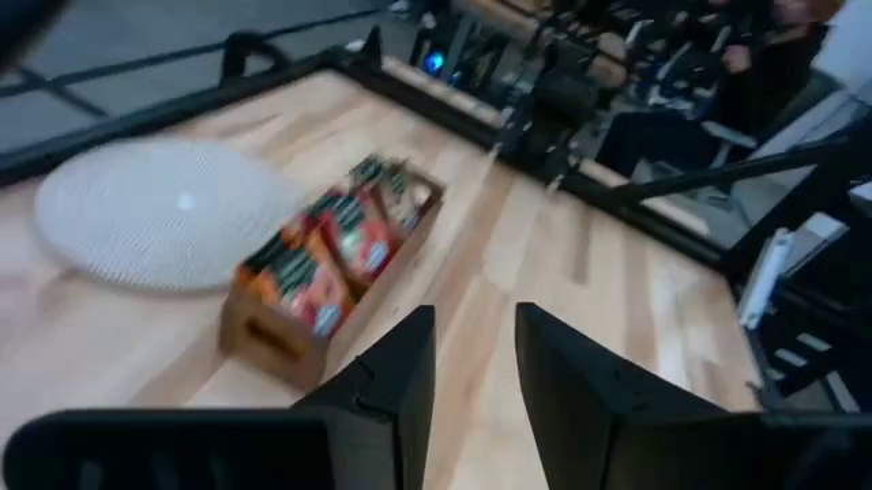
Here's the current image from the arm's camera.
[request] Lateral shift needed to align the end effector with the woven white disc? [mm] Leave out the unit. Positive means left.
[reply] +246
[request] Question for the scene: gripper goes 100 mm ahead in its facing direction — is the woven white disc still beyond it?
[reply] yes
